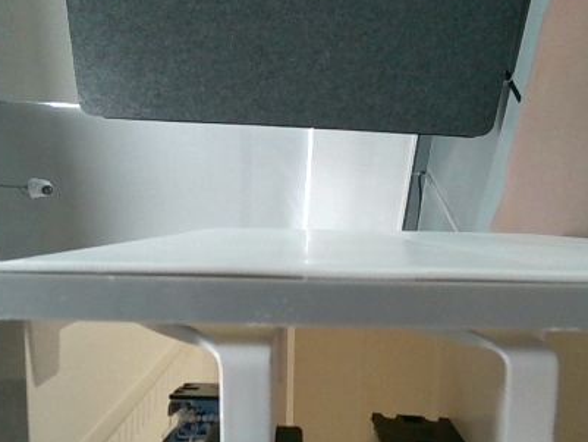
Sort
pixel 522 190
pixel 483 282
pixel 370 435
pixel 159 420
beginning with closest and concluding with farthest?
pixel 483 282 < pixel 370 435 < pixel 159 420 < pixel 522 190

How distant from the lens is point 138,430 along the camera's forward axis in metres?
0.231

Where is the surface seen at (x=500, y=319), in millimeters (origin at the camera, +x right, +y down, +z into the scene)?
(45, 22, 123)

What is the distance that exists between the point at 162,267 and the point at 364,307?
46 mm

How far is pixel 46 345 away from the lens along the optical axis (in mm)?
149

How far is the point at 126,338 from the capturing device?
0.219 m

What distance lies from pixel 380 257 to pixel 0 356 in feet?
0.339

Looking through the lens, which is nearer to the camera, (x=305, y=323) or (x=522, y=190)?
(x=305, y=323)

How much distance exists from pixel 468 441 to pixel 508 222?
1.413 feet

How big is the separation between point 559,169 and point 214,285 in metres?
0.426

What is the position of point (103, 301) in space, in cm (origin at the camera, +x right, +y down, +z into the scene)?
(-4.3, 1.8, 12.6)

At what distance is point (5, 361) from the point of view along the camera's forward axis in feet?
0.432

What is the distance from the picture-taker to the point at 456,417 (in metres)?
0.197

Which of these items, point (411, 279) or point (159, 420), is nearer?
point (411, 279)

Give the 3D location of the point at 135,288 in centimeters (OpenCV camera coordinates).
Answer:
(-3.5, 1.5, 12.5)

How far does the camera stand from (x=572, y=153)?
0.454 meters

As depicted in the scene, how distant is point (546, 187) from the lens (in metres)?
0.496

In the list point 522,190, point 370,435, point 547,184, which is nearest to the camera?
point 370,435

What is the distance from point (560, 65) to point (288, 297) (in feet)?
1.490

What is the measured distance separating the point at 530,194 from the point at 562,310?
440mm

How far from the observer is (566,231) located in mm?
454

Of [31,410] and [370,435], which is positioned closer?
[31,410]

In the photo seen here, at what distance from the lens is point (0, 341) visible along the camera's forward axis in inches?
5.09
